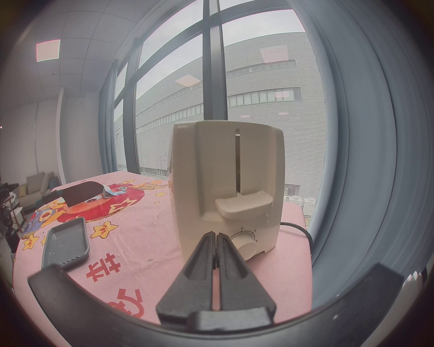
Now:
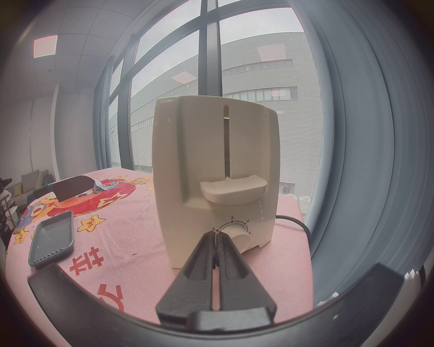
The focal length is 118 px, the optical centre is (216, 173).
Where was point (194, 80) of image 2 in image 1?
[197, 82]
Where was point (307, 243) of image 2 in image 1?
[308, 248]
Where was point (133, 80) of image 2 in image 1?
[138, 84]
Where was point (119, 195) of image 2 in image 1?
[129, 201]
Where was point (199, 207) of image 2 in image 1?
[214, 221]
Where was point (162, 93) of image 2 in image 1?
[166, 96]
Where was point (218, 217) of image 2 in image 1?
[230, 228]
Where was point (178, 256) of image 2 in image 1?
hidden
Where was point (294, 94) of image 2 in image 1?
[297, 94]
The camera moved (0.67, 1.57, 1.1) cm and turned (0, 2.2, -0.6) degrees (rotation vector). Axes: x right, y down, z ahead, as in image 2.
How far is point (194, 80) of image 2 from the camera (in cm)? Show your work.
In image 1: (197, 82)
Lens distortion: too large to triangulate
Estimated depth ~ 73.1 cm
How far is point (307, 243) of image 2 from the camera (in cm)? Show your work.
In image 1: (308, 248)
Lens distortion: too large to triangulate
Estimated depth ~ 11.9 cm
